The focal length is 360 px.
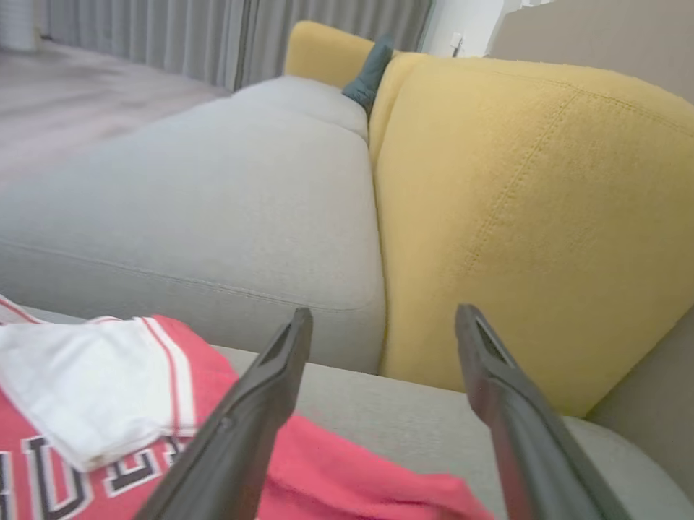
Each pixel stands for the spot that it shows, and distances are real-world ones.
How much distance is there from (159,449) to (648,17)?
36.93 inches

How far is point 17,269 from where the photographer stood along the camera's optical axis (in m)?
0.424

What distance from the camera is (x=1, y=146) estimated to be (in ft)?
4.444

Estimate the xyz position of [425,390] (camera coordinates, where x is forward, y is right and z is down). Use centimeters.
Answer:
(34.4, 7.9, 13.2)

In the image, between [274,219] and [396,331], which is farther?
[274,219]

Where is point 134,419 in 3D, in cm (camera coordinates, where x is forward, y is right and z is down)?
(23.4, -13.9, 10.5)

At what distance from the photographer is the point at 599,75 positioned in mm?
335

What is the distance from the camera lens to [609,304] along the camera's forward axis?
1.188 ft

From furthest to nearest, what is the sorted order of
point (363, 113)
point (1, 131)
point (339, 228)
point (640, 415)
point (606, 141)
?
point (363, 113) → point (1, 131) → point (339, 228) → point (640, 415) → point (606, 141)

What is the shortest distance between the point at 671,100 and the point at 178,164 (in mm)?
683

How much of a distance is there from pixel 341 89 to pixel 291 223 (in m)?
2.115

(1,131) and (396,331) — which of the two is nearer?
(396,331)

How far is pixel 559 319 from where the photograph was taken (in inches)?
14.77

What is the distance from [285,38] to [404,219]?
10.577 feet

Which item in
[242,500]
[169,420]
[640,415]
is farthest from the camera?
[640,415]

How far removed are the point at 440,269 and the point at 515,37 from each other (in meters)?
1.185

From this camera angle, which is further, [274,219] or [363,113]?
[363,113]

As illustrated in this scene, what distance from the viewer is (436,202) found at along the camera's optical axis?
0.466 m

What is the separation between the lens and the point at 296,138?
1022mm

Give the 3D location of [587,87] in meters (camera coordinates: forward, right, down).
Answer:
(0.319, 0.222, -0.160)

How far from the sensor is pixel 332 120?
56.05 inches

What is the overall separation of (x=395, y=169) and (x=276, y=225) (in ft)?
1.308

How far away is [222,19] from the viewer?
3.135 meters
